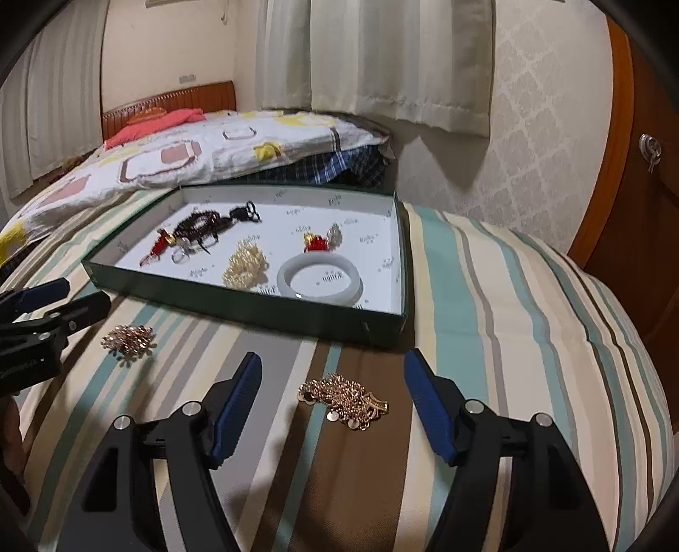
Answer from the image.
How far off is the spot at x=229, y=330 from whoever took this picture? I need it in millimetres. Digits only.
179
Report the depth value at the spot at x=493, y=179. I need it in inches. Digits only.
23.2
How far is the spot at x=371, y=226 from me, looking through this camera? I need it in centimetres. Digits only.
30.0
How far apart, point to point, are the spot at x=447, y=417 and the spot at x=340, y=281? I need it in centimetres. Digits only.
16.4
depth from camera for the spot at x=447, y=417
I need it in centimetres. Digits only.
7.0
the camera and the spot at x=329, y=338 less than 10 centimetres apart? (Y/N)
N
